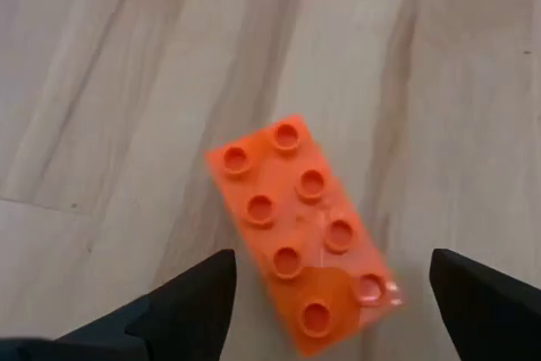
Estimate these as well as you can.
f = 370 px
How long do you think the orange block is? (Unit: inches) about 2.4 inches
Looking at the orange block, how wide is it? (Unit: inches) about 1.2 inches
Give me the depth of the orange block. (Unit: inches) about 3.7 inches
